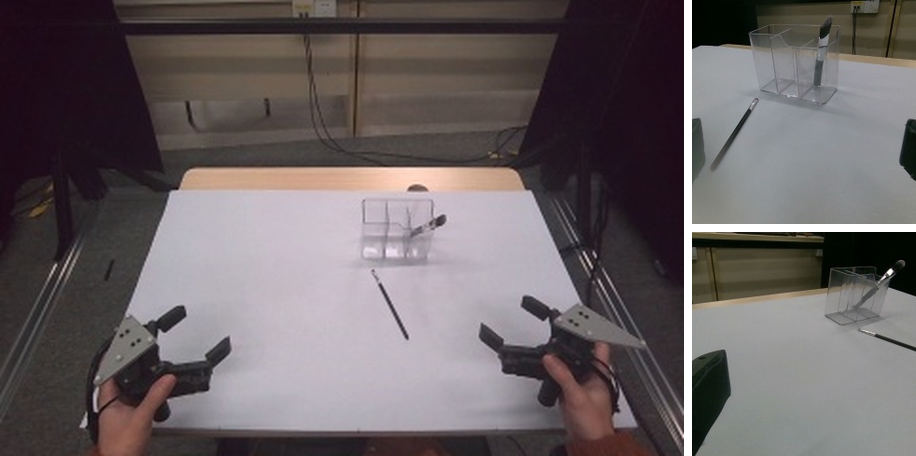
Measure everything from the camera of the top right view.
Q1. Along the viewing direction, how far away is the thin black brush seen at 735,131? (Unit: inches)
A1. 10.2in

Q2. Depth ordering question: the spot at pixel 898,27 in front of the dark make-up brush seen at 821,49 relative to the camera? (yes/no)
A2. no

Q3. Quick one: depth of the spot at pixel 744,145? (Unit: inches)
A3. 9.5in

